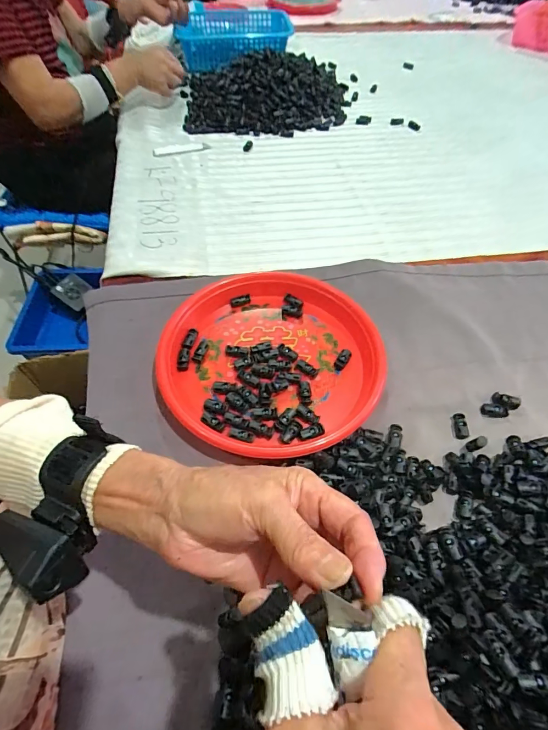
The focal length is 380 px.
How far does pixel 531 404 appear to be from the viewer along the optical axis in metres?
0.44

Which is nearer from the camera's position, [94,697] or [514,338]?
[94,697]

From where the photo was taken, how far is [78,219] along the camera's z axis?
0.97m

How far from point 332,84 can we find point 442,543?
40.81 inches

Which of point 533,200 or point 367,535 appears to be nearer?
point 367,535

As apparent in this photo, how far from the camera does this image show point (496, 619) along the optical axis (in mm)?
283

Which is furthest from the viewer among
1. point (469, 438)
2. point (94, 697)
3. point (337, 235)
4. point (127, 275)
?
point (337, 235)

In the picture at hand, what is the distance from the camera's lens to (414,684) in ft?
0.45

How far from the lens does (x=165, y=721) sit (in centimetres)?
27.9

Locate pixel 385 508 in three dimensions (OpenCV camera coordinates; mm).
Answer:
(99, 128, 343)

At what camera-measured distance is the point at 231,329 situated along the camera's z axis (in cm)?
49.5

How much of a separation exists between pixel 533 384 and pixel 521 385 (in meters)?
0.01

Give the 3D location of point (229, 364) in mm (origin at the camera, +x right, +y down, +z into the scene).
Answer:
(-54, -1, 461)

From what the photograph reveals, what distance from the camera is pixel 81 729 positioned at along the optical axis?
10.92 inches

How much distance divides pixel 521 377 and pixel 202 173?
620 millimetres

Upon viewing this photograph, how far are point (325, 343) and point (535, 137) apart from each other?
755 mm

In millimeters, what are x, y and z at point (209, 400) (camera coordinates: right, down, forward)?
(-72, 40, 428)

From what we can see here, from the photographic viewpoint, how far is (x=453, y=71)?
1.02m

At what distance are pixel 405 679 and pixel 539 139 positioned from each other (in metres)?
1.04

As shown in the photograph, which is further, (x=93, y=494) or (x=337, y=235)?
(x=337, y=235)

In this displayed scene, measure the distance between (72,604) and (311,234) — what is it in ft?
1.84

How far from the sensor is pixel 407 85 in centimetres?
96.7

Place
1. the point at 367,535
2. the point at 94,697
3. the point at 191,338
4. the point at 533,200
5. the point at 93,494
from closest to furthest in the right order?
the point at 367,535, the point at 93,494, the point at 94,697, the point at 191,338, the point at 533,200
